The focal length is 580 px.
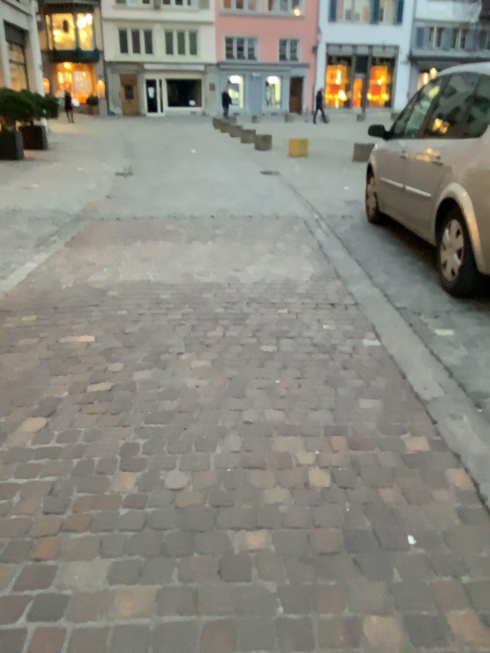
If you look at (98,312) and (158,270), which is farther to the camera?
(158,270)

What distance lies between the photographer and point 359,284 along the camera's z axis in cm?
437

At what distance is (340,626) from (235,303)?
2601 mm

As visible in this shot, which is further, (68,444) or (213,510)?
(68,444)

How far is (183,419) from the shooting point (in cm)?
253

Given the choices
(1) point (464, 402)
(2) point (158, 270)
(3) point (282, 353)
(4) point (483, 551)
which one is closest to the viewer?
(4) point (483, 551)

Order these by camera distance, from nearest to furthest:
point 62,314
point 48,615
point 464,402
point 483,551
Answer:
point 48,615, point 483,551, point 464,402, point 62,314

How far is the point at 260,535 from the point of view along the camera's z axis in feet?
6.08

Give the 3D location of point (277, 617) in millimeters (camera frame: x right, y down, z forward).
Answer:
(86, 782, 1558)

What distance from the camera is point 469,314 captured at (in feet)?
12.3

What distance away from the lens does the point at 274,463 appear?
7.30 ft

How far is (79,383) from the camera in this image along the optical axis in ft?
9.45

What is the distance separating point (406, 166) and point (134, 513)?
3786mm

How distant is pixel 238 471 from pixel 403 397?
3.31 ft

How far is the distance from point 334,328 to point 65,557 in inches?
86.1

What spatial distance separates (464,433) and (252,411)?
919 mm

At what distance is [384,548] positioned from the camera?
5.94 feet

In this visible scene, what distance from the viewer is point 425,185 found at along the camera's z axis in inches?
176

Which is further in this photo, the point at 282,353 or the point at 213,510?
the point at 282,353

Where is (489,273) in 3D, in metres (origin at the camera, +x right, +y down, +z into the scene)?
(1.59, -0.34, 3.74)

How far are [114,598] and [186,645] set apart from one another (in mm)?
264

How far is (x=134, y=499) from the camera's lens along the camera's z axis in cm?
202

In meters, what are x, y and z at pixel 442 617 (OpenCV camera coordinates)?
(0.53, 0.79, 1.57)
